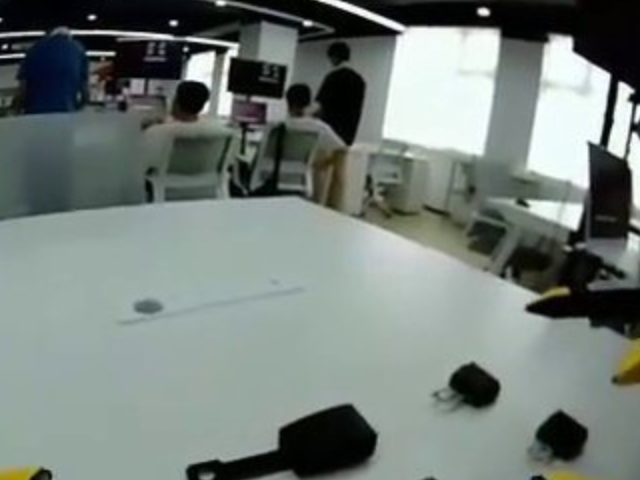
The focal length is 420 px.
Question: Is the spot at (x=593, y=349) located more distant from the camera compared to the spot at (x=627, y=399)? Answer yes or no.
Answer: Yes

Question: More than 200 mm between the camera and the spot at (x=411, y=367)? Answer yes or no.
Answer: Yes

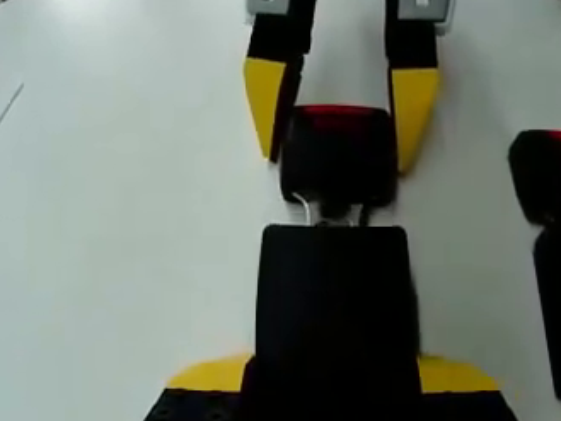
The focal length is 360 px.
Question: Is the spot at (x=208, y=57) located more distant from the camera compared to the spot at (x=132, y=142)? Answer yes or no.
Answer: Yes

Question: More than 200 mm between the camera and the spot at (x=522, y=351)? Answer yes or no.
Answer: No

